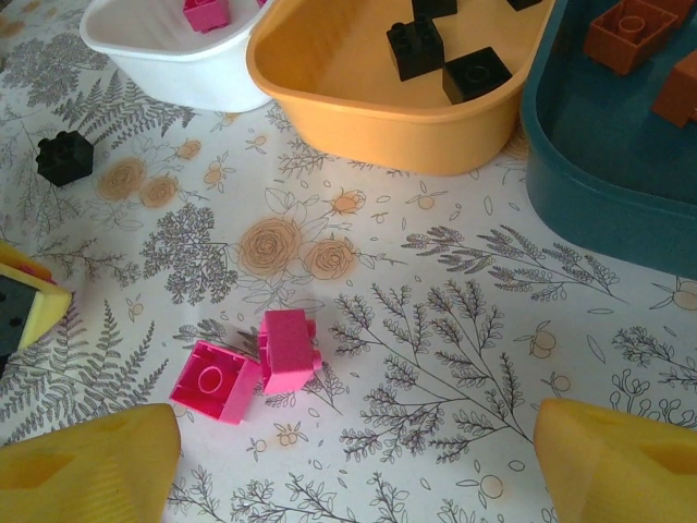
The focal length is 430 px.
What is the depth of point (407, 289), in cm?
22.8
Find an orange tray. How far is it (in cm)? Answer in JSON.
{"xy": [318, 53], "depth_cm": 29.9}
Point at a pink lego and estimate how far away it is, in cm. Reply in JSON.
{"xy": [289, 359], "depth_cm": 19.1}
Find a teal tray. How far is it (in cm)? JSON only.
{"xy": [637, 201], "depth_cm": 14.9}
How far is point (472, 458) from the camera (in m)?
0.185
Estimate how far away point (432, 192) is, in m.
0.251
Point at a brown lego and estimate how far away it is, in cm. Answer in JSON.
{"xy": [676, 100], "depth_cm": 21.8}
